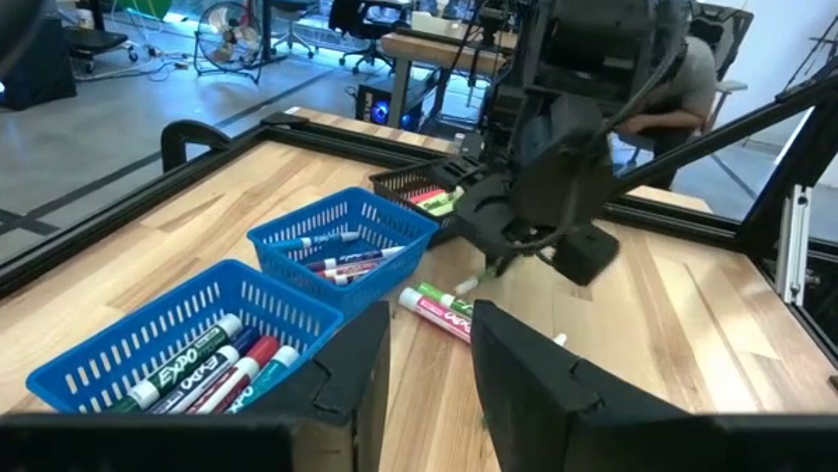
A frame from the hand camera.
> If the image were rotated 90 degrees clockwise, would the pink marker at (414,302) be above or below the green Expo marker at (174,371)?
below
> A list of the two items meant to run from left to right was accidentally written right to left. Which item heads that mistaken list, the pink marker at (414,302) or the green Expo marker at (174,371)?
the pink marker
